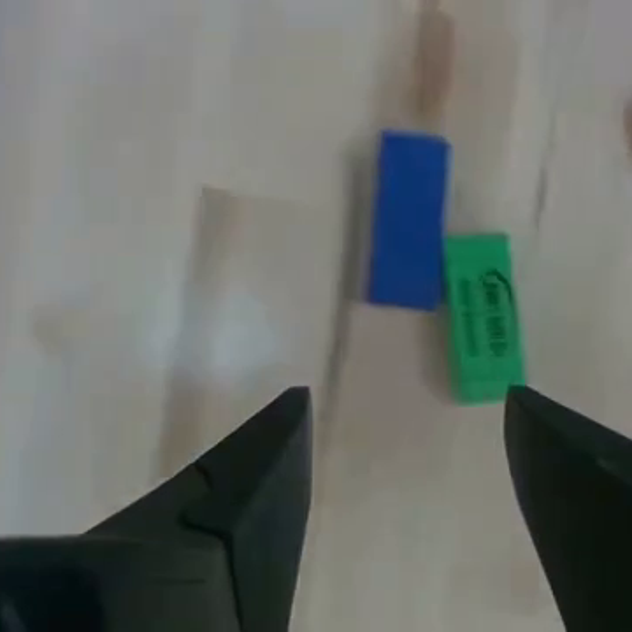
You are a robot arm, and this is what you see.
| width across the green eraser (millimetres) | 20 |
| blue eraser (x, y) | <409, 222> |
